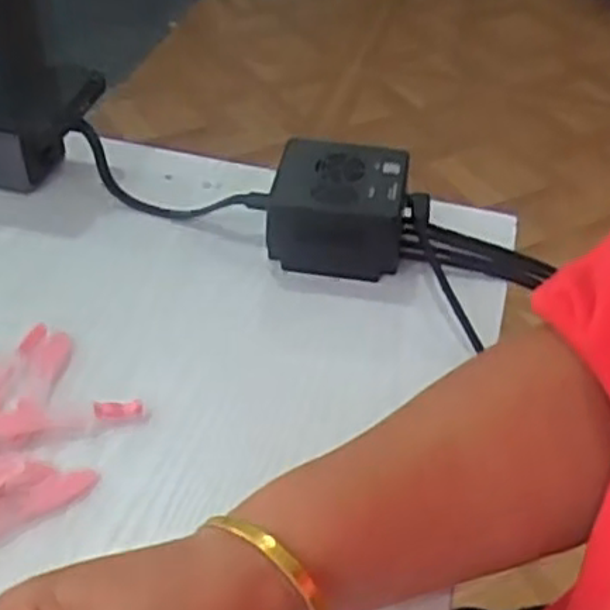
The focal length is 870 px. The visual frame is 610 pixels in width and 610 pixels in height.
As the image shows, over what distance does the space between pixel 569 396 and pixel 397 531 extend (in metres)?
0.093

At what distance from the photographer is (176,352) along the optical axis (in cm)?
46.7

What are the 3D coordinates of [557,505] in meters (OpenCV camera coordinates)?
(0.094, 0.075, 0.321)

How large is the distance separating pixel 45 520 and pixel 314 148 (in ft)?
0.889

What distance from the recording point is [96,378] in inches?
17.81

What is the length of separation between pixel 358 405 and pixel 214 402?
73 mm

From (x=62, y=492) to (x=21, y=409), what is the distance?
0.170 ft

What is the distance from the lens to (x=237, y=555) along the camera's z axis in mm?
267

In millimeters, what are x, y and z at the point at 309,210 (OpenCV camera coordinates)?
(3, -52, 486)

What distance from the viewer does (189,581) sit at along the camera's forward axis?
25.5 cm

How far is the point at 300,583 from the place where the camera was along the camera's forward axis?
0.269 metres

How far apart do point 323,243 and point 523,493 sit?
22.2cm

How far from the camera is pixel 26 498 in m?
0.386

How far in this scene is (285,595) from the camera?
0.268 metres

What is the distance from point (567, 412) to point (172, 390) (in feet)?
0.665

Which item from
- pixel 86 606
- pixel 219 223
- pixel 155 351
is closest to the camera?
pixel 86 606

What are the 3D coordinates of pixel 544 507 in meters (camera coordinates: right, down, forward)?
(0.089, 0.076, 0.319)

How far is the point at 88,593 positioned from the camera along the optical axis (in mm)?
252

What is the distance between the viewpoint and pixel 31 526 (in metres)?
0.382

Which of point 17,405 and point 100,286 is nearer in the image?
point 17,405

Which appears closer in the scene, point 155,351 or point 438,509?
point 438,509

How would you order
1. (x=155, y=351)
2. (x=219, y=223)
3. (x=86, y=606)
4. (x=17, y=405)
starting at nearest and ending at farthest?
(x=86, y=606), (x=17, y=405), (x=155, y=351), (x=219, y=223)
